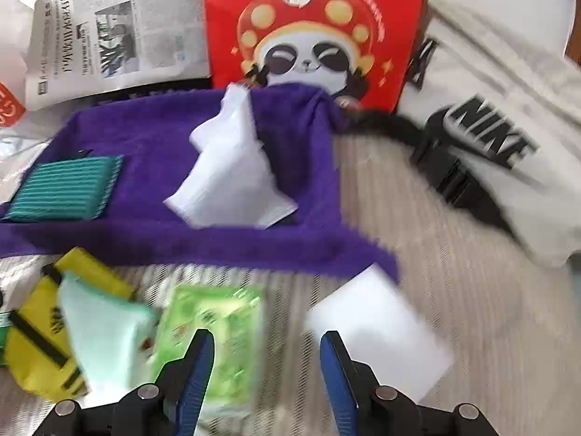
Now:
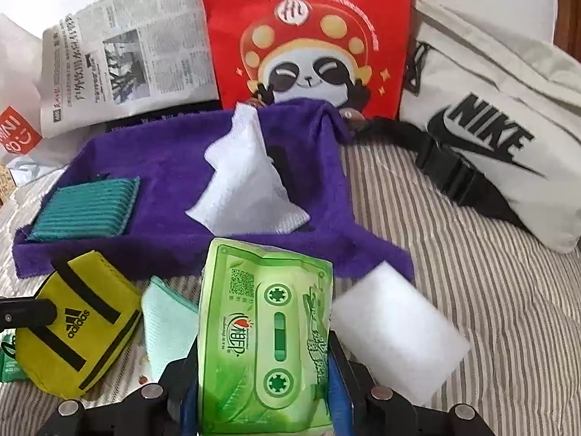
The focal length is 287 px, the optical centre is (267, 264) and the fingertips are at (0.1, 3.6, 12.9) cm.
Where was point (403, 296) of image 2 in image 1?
[389, 300]
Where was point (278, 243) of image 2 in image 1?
[262, 237]
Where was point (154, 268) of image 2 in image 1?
[130, 255]
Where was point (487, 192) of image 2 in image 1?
[482, 197]
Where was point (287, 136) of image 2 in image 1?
[278, 122]
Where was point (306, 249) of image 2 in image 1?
[291, 244]
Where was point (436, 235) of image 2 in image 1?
[426, 239]
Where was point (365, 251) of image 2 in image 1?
[351, 250]
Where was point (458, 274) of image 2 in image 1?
[445, 281]
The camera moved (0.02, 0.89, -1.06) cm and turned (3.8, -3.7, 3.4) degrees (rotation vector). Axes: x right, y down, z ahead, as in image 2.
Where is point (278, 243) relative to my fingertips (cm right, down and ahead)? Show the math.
Match in image 1: (262, 237)
Lens distortion: small
Corrected for the turn = (262, 237) rotated by (-3.8, 3.7, -3.4) degrees = (279, 256)
Parallax in y = 256 - 243 = 13 px
Pixels from centre = 256 - 264 = -8 px
Depth = (focal length * move down - pixels from centre * move ahead) / parallax = (287 * 0.89 - (-8) * (-1.06)) / 13 = (255.43 - 8.48) / 13 = 246.95 / 13 = 19.0 cm
Right of the camera = (x - centre x) * depth / focal length = (278 - 267) * 19.0 / 287 = 0.7 cm
Down from the camera = (y - centre y) * depth / focal length = (243 - 264) * 19.0 / 287 = -1.4 cm
Offset = (right, down, depth) - fingertips = (0.7, -1.4, 19.0) - (0.1, 3.6, 12.9) = (0.6, -5.0, 6.1) cm
Is that point where the fingertips would close? no
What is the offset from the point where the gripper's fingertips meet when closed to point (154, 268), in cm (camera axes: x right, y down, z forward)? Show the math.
Match in image 1: (130, 255)
Lens distortion: small
Corrected for the turn = (130, 255) rotated by (-3.8, 3.7, -3.4) degrees = (152, 281)
Parallax in y = 281 - 268 = 13 px
Pixels from centre = 281 - 264 = 17 px
Depth = (focal length * move down - pixels from centre * move ahead) / parallax = (287 * 0.89 - 17 * (-1.06)) / 13 = (255.43 - (-18.02)) / 13 = 273.45 / 13 = 21.0 cm
Right of the camera ~ -8.8 cm
Down from the camera ~ 0.3 cm
Offset = (right, down, depth) - fingertips = (-8.8, 0.3, 21.0) - (0.1, 3.6, 12.9) = (-8.9, -3.3, 8.1) cm
Is that point where the fingertips would close? no
